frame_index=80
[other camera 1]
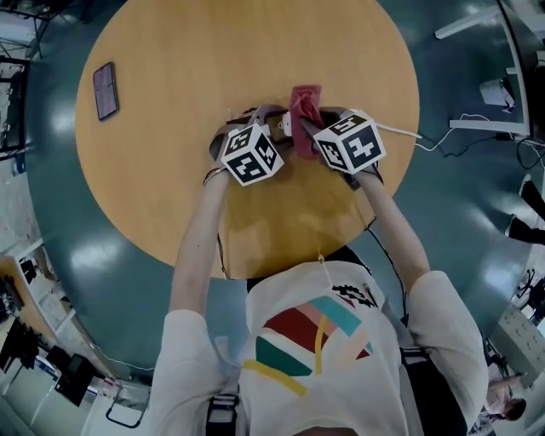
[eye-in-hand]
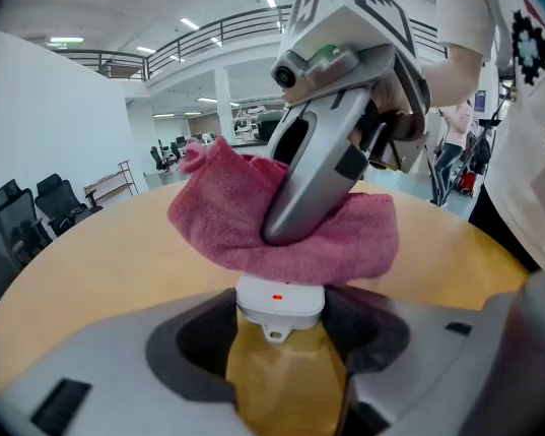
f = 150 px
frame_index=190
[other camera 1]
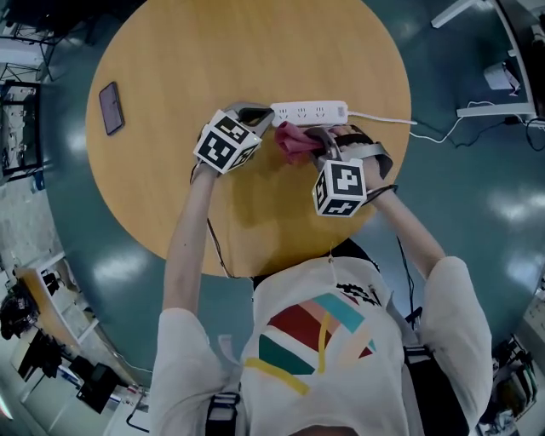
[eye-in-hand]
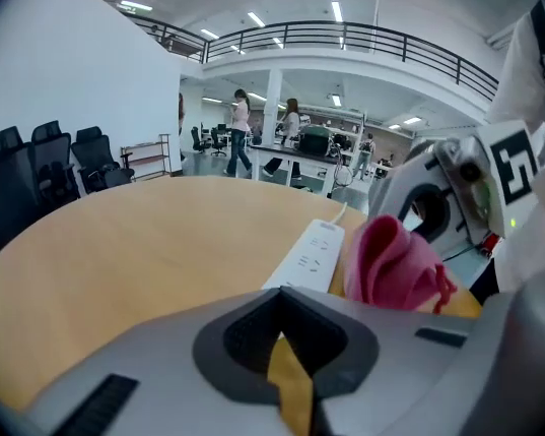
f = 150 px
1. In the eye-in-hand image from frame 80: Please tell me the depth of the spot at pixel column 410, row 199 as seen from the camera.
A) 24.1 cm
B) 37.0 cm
A) 24.1 cm
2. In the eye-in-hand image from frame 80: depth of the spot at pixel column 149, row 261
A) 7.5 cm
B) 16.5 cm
B) 16.5 cm
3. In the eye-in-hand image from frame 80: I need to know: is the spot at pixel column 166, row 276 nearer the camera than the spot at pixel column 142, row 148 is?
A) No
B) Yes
B) Yes
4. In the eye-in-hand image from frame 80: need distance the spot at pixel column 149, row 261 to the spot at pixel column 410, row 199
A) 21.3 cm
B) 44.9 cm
B) 44.9 cm
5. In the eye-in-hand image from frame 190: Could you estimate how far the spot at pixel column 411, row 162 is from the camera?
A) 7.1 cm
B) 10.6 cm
B) 10.6 cm
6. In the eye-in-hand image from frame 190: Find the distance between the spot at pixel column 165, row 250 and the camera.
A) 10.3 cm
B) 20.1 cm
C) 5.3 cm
B) 20.1 cm
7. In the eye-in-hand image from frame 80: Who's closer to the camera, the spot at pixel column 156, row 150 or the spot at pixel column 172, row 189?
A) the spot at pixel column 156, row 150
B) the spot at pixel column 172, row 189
B) the spot at pixel column 172, row 189
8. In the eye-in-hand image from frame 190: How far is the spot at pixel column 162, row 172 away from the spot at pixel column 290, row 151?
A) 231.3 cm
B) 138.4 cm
A) 231.3 cm
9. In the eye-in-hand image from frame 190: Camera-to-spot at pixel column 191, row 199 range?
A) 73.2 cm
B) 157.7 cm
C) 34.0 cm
C) 34.0 cm
